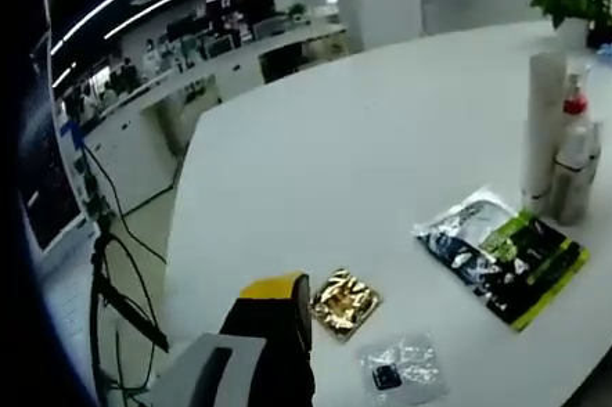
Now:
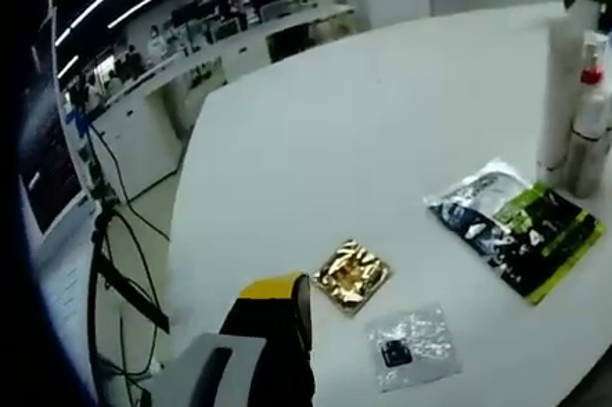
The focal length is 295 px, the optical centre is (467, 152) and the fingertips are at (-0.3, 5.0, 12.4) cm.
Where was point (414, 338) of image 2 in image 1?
[403, 363]
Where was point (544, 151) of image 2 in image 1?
[529, 179]
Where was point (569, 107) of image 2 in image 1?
[552, 138]
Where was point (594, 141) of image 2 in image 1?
[578, 172]
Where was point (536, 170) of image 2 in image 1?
[521, 199]
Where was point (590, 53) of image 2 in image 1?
[573, 82]
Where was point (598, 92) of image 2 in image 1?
[581, 123]
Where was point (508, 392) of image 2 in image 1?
out of view
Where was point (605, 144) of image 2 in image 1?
[589, 173]
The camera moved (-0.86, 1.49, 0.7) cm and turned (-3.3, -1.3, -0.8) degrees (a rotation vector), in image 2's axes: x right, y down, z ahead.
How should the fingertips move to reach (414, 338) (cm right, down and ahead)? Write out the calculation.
Same point in image 1: (403, 363)
Lens distortion: too large to triangulate
Estimated depth ≈ 19.5 cm
Right of the camera ≈ -4.1 cm
Down from the camera ≈ 14.6 cm
Offset = (right, down, depth) - fingertips = (-4.1, 14.6, 19.5) - (-0.3, 5.0, 12.4) = (-3.8, 9.6, 7.1) cm
Between the fingers? no
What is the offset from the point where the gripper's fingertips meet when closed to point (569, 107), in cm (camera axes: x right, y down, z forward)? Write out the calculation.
Same point in image 1: (552, 138)
Lens distortion: too large to triangulate
Estimated depth ≈ 26.6 cm
Right of the camera ≈ 9.8 cm
Down from the camera ≈ -4.3 cm
Offset = (right, down, depth) - fingertips = (9.8, -4.3, 26.6) - (-0.3, 5.0, 12.4) = (10.1, -9.3, 14.2) cm
Between the fingers? no
